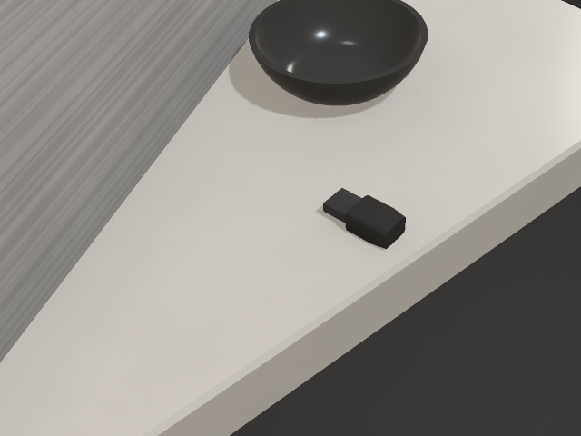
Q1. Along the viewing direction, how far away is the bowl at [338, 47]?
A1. 43.8 cm.

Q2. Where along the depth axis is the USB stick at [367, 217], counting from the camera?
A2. 34.2 cm.

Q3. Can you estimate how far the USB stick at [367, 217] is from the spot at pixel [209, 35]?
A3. 12.7 cm.

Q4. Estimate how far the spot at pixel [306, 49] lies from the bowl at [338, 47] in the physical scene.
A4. 1.6 cm.

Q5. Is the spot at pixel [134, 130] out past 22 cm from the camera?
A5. Yes.

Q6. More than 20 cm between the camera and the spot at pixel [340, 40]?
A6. Yes.

